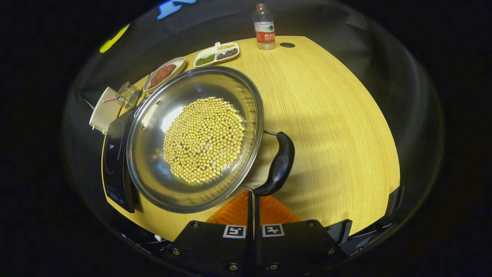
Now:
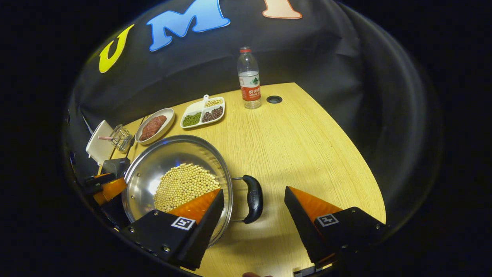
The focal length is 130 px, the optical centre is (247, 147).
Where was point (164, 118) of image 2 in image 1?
[174, 66]
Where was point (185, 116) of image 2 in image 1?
[197, 59]
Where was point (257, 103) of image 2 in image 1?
[271, 46]
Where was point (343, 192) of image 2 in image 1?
[361, 123]
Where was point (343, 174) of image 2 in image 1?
[358, 107]
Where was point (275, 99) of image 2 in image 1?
[288, 45]
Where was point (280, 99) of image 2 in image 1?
[293, 45]
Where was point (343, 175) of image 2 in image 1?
[358, 107]
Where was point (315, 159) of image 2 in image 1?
[332, 89]
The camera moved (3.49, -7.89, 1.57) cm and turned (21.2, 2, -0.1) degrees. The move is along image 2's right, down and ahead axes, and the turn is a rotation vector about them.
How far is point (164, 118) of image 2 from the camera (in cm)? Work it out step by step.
In image 1: (174, 66)
Lens distortion: too large to triangulate
Depth ≈ 44.9 cm
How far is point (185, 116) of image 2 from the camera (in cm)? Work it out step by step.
In image 1: (197, 59)
Lens distortion: too large to triangulate
Depth ≈ 41.9 cm
